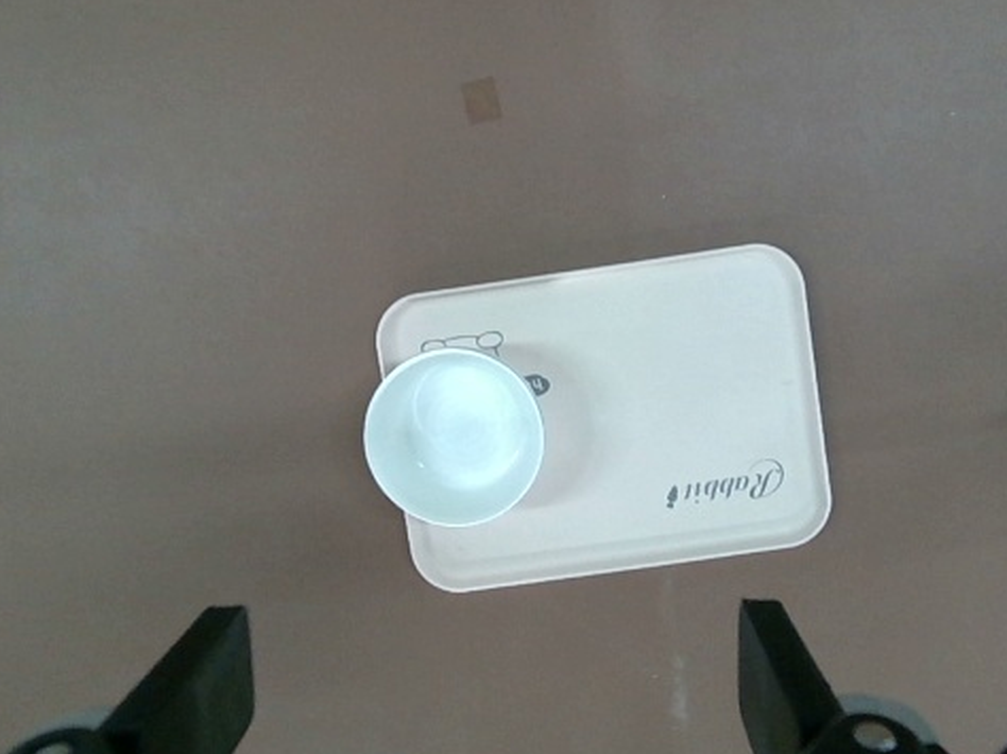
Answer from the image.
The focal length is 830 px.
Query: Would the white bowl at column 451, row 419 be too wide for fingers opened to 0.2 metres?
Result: No.
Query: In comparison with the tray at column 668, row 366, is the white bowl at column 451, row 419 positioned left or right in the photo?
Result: Left.
